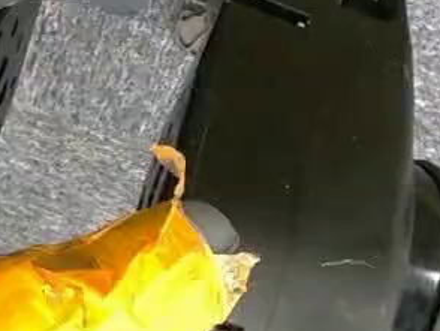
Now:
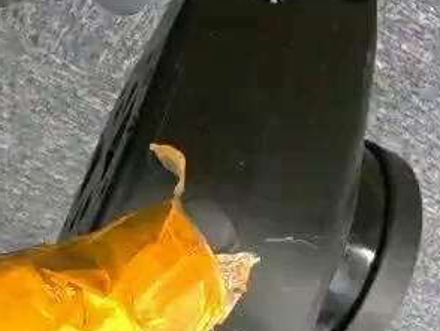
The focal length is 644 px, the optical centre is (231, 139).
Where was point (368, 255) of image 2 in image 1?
[434, 277]
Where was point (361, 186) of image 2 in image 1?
[417, 200]
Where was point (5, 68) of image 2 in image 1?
[49, 149]
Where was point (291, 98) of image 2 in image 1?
[330, 116]
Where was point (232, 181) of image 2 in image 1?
[278, 207]
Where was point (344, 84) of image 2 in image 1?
[385, 98]
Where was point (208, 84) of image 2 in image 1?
[243, 110]
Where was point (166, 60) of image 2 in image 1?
[198, 91]
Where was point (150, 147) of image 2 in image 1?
moved
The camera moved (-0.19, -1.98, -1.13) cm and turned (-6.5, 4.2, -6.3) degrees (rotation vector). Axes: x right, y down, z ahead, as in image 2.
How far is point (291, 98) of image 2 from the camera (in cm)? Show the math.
In image 1: (330, 116)
Lens distortion: small
With the camera's turn undone = (330, 116) rotated by (6.5, -4.2, 6.3) degrees = (289, 51)
Shift in y = 51 - 98 = -47 px
Pixels from centre = 51 - 139 = -88 px
Depth = (focal length * move down - pixels from centre * move ahead) / shift = (644 * (-1.98) - (-88) * (-1.13)) / (-47) = (-1275.12 - 99.44) / (-47) = -1374.56 / (-47) = 29.2 cm
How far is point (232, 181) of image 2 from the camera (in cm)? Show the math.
In image 1: (278, 207)
Lens distortion: small
With the camera's turn undone = (278, 207) rotated by (6.5, -4.2, 6.3) degrees = (227, 136)
Shift in y = 136 - 181 = -45 px
Pixels from centre = 136 - 139 = -3 px
Depth = (focal length * move down - pixels from centre * move ahead) / shift = (644 * (-1.98) - (-3) * (-1.13)) / (-45) = (-1275.12 - 3.39) / (-45) = -1278.51 / (-45) = 28.4 cm
